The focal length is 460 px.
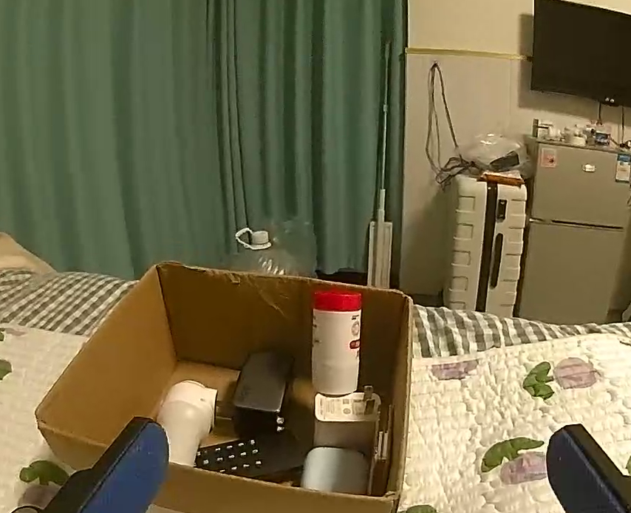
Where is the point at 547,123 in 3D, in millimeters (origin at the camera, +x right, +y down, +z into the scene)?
(962, -581, 1696)

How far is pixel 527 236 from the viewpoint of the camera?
160.1 cm

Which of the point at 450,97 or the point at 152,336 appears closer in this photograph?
the point at 152,336

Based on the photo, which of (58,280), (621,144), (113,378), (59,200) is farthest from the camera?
(621,144)

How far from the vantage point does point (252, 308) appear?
1.250 feet

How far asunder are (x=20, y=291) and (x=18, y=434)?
35.0 centimetres

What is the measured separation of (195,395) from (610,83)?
6.633 feet

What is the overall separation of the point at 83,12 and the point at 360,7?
1.250 m

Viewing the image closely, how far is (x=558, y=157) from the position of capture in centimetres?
146.7

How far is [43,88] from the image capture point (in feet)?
3.807

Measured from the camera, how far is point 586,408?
309mm

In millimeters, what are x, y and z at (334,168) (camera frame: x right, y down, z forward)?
(87, -423, 2178)

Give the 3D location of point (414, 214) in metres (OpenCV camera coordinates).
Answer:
(0.464, -0.199, 2.107)

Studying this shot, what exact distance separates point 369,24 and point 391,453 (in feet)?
6.830

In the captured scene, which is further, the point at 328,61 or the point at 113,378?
the point at 328,61

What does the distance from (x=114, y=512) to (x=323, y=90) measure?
2.162 m

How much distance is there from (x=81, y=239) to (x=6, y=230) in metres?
0.302

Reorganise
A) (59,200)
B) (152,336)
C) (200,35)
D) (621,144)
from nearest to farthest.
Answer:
(152,336) < (59,200) < (621,144) < (200,35)

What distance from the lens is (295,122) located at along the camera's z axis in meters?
2.161

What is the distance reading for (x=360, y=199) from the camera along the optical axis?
221.9 cm

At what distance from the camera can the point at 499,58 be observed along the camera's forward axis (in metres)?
1.761

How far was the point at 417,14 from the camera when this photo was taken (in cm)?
183.2

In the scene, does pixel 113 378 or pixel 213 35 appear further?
pixel 213 35
